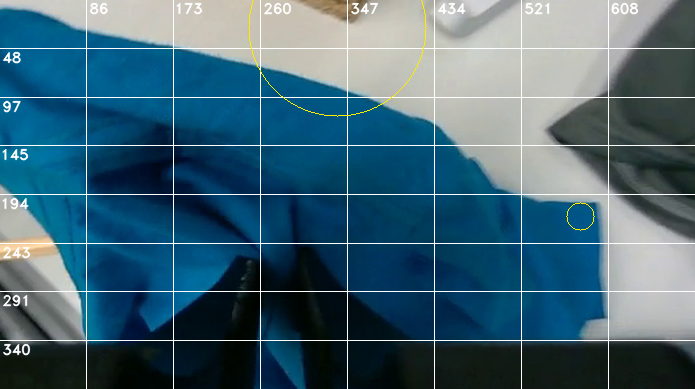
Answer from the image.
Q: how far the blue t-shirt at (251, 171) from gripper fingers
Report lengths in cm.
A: 3.6
